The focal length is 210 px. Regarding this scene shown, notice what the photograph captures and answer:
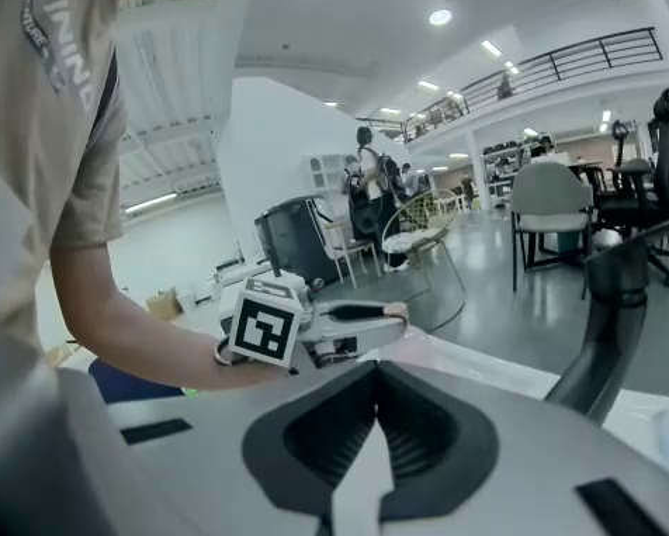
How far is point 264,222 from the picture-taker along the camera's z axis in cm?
259.8

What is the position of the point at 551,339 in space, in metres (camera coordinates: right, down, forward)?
(0.943, 0.348, 0.618)

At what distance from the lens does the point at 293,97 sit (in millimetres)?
3080

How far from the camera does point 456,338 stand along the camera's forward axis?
94.9 cm

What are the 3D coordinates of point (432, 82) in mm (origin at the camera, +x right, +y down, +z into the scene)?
(2883, -6112, 4982)

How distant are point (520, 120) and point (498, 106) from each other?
71.2 cm

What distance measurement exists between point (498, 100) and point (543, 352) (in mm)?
5821

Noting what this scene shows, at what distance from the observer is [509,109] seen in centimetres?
301.3

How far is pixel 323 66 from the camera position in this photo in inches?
183.09

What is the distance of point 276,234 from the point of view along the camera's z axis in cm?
251.1

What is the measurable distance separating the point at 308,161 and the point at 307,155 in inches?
4.04

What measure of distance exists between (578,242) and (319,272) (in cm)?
254.5

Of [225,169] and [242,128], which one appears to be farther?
[242,128]

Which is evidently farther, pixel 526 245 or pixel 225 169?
pixel 225 169

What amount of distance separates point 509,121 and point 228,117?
579.7 cm

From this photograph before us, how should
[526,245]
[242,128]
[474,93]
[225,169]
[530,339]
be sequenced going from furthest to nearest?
[474,93] > [242,128] > [225,169] > [526,245] > [530,339]

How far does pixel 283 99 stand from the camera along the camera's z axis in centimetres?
301.4

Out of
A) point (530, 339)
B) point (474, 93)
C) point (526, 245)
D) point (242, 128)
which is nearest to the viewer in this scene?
point (530, 339)

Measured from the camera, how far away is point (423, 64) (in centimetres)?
427.5

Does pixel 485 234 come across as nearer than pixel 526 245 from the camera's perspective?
No

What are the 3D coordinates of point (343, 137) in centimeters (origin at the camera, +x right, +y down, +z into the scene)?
(8.8, -239.6, 352.5)

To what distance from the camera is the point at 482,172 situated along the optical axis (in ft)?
13.776

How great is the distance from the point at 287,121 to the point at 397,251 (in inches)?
127.11
